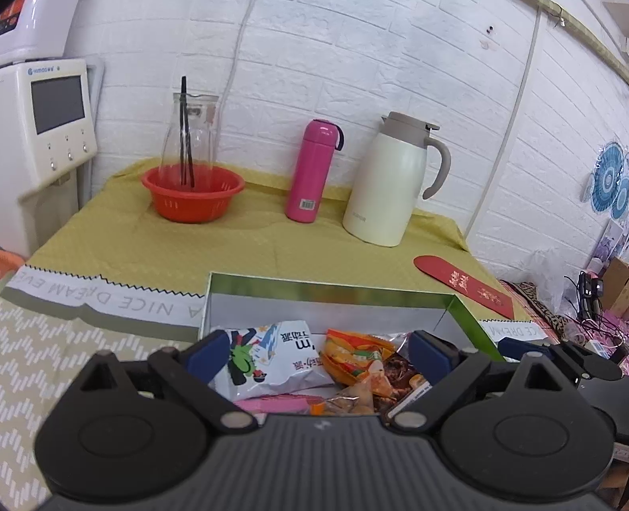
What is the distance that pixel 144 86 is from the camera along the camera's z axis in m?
0.46

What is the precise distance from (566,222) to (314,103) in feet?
3.19

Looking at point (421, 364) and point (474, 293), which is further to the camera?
point (474, 293)

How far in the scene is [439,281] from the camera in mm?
511

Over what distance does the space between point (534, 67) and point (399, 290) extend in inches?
30.07

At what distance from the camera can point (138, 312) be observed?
270 mm

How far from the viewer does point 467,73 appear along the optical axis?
524mm

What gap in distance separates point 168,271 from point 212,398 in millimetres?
319

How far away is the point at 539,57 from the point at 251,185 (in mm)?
845

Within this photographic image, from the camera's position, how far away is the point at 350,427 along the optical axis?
5.6cm

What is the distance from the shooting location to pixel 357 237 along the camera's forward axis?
0.59m

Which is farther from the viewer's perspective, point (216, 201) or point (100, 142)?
point (100, 142)

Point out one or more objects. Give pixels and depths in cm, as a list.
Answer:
- orange packet [356,353]: 26.1 cm
- white bag [272,355]: 24.0 cm
- green-rimmed box [328,288]: 28.4 cm

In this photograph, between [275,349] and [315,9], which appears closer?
[275,349]

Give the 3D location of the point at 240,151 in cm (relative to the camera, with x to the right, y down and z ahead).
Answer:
(-15.1, -21.3, 57.0)

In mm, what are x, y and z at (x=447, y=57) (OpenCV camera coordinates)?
(291, -444, 505)

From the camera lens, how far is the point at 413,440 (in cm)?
5.1

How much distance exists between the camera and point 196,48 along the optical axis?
0.44 meters
